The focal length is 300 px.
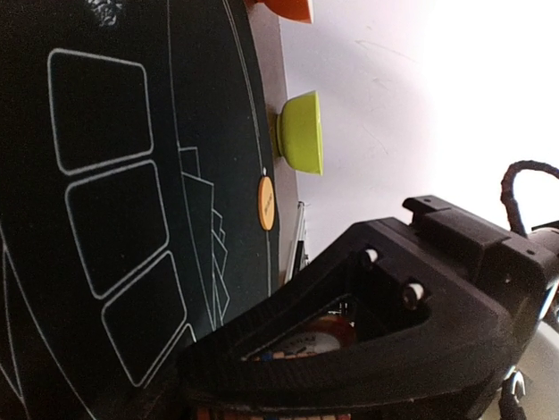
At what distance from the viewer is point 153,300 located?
9.8cm

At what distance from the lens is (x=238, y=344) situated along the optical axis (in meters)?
0.069

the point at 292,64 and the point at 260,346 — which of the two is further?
the point at 292,64

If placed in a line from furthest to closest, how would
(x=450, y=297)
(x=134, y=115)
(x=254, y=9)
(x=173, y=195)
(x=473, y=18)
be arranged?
(x=473, y=18), (x=254, y=9), (x=173, y=195), (x=134, y=115), (x=450, y=297)

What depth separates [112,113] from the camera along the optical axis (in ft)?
0.260

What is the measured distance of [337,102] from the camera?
51.4 cm

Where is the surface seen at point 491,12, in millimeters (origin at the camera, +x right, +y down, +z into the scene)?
(387, -369, 377)

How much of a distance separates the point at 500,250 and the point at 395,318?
3.6 cm

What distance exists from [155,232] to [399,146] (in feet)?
1.747

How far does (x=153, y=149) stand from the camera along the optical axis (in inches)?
4.07

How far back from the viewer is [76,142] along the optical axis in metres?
0.066

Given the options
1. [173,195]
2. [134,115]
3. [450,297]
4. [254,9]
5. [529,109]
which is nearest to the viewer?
[450,297]

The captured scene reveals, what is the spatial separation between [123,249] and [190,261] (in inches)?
1.84

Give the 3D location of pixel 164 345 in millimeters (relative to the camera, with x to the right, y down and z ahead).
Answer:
(-44, 51, 102)

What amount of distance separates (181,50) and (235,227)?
11.3cm

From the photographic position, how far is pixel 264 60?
1.004 feet

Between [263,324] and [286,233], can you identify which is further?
[286,233]

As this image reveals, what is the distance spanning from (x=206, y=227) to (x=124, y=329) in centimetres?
7.6

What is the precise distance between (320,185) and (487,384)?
55.0 centimetres

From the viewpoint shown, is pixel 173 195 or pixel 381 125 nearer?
pixel 173 195

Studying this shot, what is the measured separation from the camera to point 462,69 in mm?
445

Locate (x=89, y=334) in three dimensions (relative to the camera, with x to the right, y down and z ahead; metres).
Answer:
(-0.052, 0.033, 0.065)

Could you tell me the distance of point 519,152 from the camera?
50.1 cm
